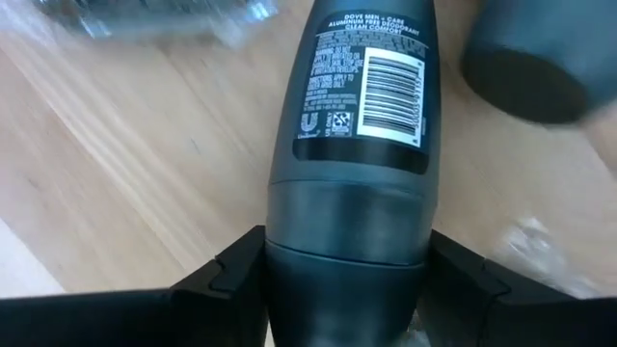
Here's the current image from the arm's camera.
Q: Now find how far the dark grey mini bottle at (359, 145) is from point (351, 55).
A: Approximately 23 mm.
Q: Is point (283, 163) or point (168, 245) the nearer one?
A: Point (283, 163).
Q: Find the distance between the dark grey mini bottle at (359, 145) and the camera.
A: Approximately 72 mm.
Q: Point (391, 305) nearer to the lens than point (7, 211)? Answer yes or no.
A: Yes.
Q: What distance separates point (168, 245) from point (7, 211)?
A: Approximately 64 mm.
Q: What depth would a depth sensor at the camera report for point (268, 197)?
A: Approximately 86 mm.
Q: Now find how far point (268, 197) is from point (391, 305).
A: Approximately 41 mm.
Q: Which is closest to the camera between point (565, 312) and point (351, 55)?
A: Point (565, 312).
